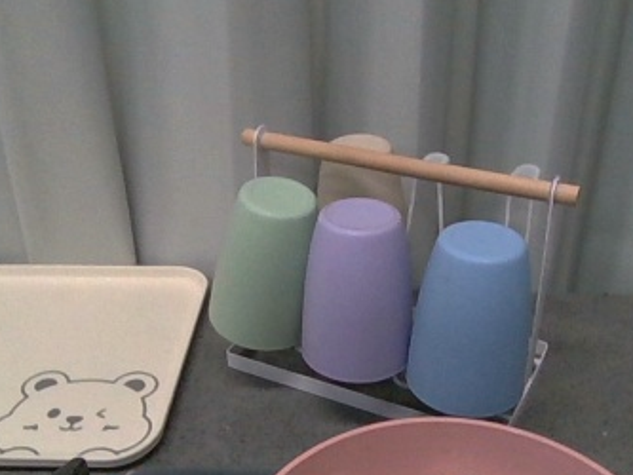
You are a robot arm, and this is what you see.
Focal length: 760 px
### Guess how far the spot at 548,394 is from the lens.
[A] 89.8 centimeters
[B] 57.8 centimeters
[B] 57.8 centimeters

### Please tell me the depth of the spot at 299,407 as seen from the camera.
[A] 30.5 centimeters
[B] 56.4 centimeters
[B] 56.4 centimeters

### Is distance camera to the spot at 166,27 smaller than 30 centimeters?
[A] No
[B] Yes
[A] No

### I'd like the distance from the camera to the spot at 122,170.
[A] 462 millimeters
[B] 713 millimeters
[B] 713 millimeters

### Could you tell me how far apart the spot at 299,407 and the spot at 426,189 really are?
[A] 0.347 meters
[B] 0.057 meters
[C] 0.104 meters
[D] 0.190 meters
[D] 0.190 meters

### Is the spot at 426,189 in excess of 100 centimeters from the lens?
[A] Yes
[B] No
[B] No

